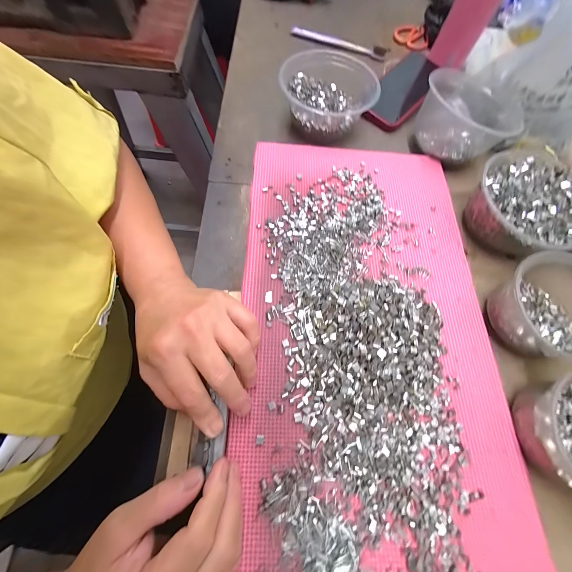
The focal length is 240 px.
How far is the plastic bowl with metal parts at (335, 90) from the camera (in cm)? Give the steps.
Opposite edges: (280, 88), (381, 88)
Physical span across the line of sight ≈ 14.9 cm
Apparent span = 381 − 280 = 101 px
Distance = focal length × physical span / apparent span = 240 × 14.9 / 101 = 35.4 cm
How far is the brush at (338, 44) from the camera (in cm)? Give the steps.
Opposite edges: (292, 28), (385, 55)
Physical span across the line of sight ≈ 18.3 cm
Apparent span = √((385 − 292)² + (55 − 28)²) = 97 px
Distance = focal length × physical span / apparent span = 240 × 18.3 / 97 = 45.3 cm
